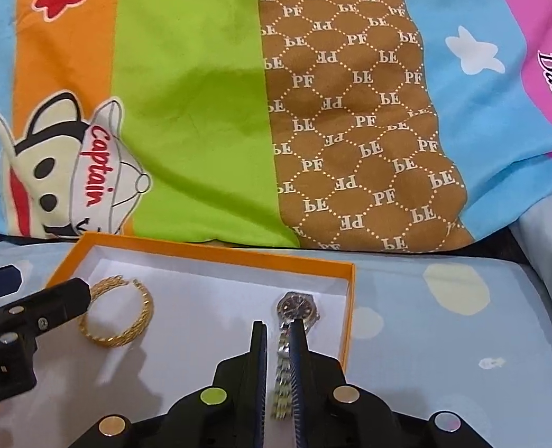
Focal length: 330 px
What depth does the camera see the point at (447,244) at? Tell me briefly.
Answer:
I'd say 222 mm.
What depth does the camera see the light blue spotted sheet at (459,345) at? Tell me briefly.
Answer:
I'd say 168 mm.
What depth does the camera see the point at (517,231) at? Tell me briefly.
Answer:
I'd say 211 mm.
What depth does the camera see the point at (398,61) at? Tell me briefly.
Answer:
I'd say 249 mm.
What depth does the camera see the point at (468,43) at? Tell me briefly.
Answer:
I'd say 246 mm.
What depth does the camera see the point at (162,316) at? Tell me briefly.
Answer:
I'd say 204 mm.
